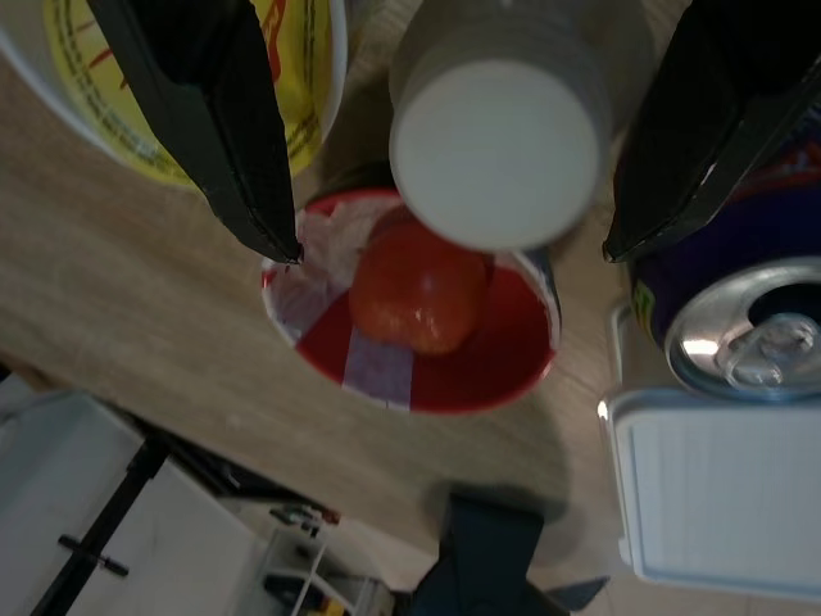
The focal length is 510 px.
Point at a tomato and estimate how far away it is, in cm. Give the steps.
Pixel: (417, 290)
Endpoints: (358, 256), (482, 318)
Apparent size = sqrt((482 - 358)^2 + (318 - 256)^2) = 139 px
Actual size ≈ 6.7 cm
Distance = focal length * actual size / apparent size = 510 * 6.7 / 139 = 24.6 cm
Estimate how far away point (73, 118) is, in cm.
14.0
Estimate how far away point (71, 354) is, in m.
0.494
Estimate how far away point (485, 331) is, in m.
0.253
